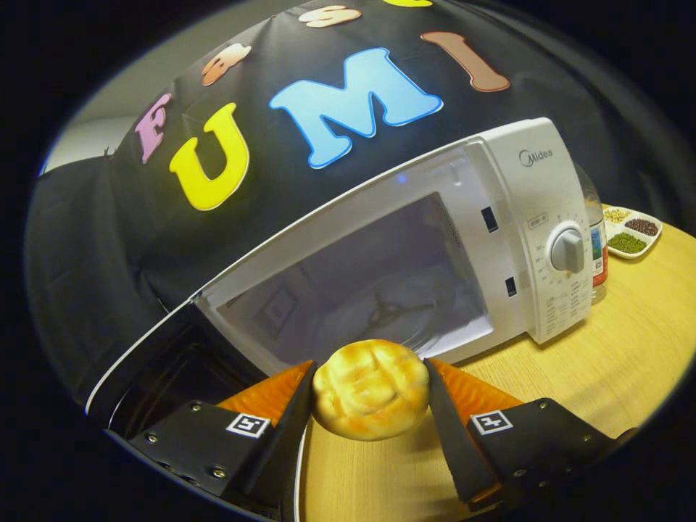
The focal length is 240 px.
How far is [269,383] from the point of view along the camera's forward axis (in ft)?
0.350

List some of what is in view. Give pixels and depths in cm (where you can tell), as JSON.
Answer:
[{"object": "door", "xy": [147, 362]}, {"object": "divided dish", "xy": [633, 232]}, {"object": "control panel", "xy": [547, 232], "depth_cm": 12.2}, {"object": "bottle", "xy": [598, 247]}, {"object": "wooden table", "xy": [626, 362]}, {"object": "microwave", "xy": [407, 261]}]

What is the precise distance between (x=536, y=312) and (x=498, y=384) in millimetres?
92

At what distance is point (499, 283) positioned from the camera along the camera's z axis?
17.3 centimetres

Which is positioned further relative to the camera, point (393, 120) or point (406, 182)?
point (393, 120)

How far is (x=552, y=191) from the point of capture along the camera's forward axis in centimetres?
10.7

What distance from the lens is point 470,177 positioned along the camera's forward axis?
0.449ft

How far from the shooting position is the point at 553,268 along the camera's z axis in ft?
0.440

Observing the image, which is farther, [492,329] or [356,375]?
[492,329]

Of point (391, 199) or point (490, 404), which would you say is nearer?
point (490, 404)

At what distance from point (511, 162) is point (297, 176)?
0.487 m

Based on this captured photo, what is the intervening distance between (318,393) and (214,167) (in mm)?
677

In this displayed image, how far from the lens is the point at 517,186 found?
113 millimetres

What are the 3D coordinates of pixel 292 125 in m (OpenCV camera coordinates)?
(-0.140, -0.370, 0.466)

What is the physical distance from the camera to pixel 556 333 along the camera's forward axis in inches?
6.48

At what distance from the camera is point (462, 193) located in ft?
0.473

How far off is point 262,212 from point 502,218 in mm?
543

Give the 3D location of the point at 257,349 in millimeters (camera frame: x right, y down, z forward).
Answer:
(-104, 111, 235)
